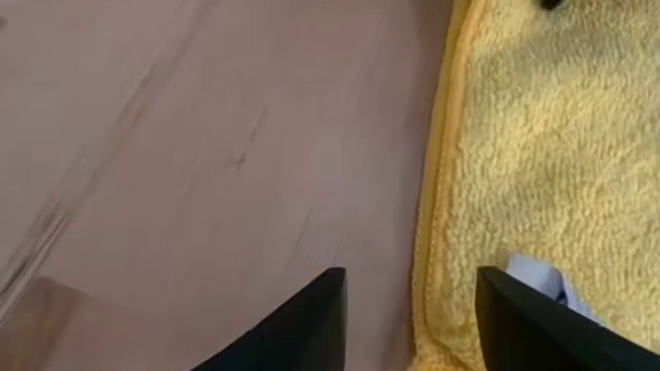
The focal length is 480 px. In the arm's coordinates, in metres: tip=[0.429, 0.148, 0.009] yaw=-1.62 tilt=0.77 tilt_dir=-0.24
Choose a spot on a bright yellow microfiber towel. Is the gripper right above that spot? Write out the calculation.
Bright yellow microfiber towel: at (632, 153)
Spot straight below the gripper: (405, 297)
Offset right in the image ≈ 0.076 m
Offset up in the image ≈ 0.048 m
Image right, in the arm's axes = (cos(yaw), sin(yaw)) = (cos(-1.62), sin(-1.62)) = (-0.049, -0.999)
Image up, in the arm's axes = (-sin(yaw), cos(yaw)) = (0.999, -0.049)
Move = offset right · image right + offset up · image up = 0.076 · (-0.049, -0.999) + 0.048 · (0.999, -0.049) = (0.044, -0.078) m
Target = tip + move = (0.429, 0.148) + (0.044, -0.078) = (0.473, 0.070) m
Distance to move = √(0.044² + (-0.078)²) = 0.090 m
Lined up (within 0.02 m)? 0.090 ≥ 0.02, so no
